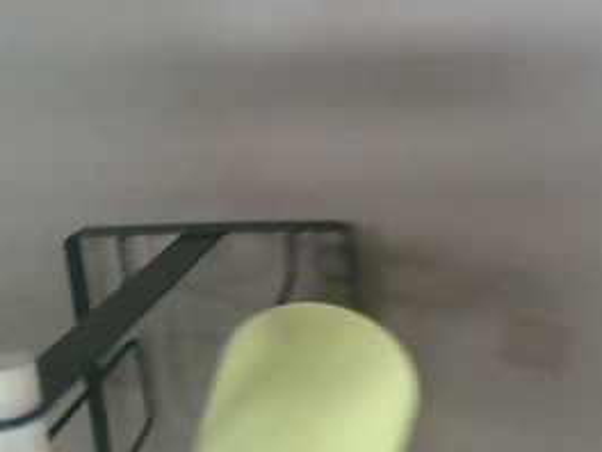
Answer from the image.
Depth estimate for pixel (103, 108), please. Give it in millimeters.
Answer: 410 millimeters
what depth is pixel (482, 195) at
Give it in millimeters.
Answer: 382 millimeters
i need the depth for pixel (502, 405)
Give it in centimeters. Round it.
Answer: 41 centimeters
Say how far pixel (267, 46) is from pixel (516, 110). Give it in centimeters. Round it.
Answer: 11 centimeters
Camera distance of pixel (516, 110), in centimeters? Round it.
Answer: 37 centimeters
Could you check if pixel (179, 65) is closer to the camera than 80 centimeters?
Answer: yes
